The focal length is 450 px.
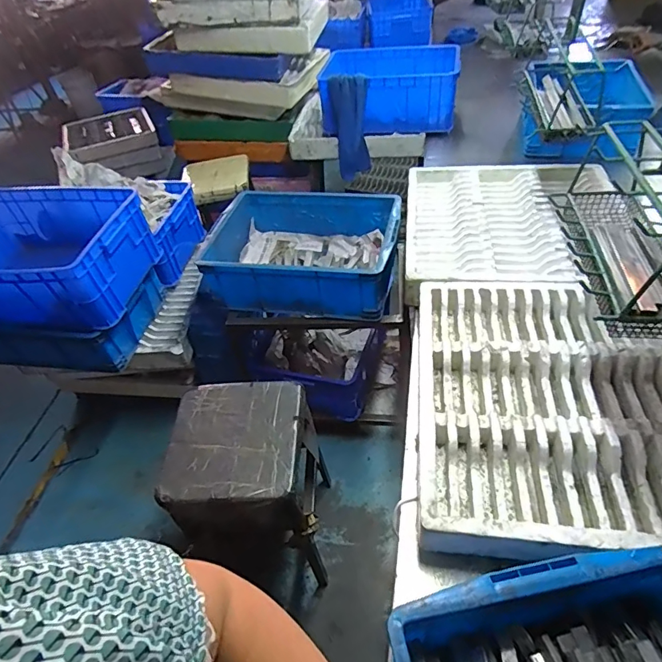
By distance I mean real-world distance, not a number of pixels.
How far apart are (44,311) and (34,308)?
0.075 ft

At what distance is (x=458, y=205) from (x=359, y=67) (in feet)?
2.934

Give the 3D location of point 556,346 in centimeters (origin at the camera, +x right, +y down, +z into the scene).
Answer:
(41.2, 2.9, 81.7)

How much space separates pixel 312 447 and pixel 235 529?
0.287 m

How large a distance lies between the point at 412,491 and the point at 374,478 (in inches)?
26.88

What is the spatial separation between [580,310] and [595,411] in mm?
248

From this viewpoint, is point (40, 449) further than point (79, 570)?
Yes

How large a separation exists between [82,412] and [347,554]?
1.094 m

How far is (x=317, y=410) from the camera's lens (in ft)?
4.524

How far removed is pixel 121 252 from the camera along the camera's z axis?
3.741 ft

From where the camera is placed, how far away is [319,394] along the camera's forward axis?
1.353 meters

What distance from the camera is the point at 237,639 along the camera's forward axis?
335 millimetres

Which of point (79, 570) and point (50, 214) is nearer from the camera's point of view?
point (79, 570)

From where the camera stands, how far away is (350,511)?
4.418 feet

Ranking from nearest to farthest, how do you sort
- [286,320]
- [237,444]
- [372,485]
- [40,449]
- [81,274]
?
[237,444], [81,274], [286,320], [372,485], [40,449]

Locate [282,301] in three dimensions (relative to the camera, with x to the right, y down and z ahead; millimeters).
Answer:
(-129, -78, 1183)

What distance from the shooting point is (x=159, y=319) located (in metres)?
1.416

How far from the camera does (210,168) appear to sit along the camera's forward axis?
6.014 feet

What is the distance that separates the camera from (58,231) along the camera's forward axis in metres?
1.313

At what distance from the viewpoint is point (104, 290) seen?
107.6 cm

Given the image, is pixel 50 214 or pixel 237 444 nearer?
pixel 237 444

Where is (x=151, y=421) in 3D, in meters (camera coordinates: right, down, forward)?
(-0.616, 0.308, 1.533)

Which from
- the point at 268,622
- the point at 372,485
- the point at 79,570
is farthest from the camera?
the point at 372,485
